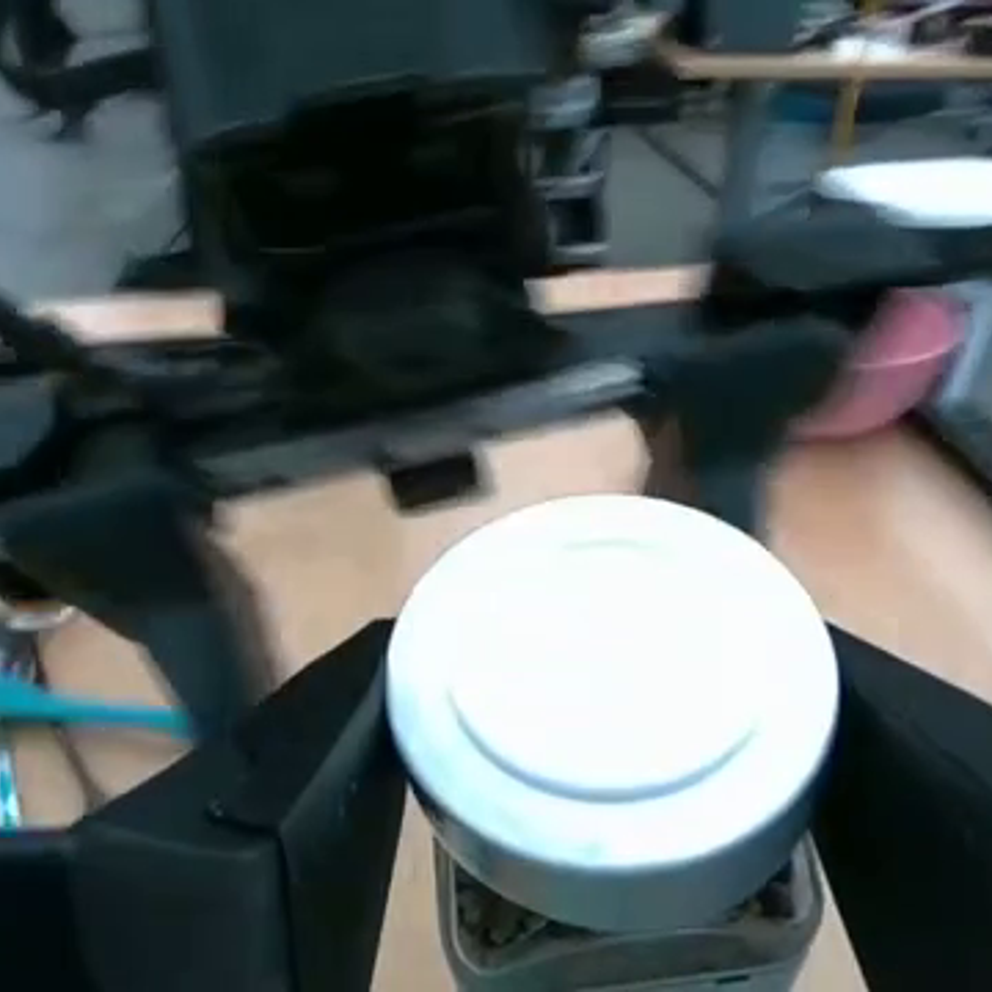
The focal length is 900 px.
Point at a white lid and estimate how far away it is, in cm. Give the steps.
Location: (615, 670)
Opposite edges: (389, 683), (836, 683)
Apparent span = 836 - 389 = 447 px
True span ≈ 4.2 cm
Depth = focal length * true span / apparent span = 900 * 4.2 / 447 = 8.5 cm
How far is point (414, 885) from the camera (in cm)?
31.2
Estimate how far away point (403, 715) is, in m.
0.085
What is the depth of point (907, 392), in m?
0.508
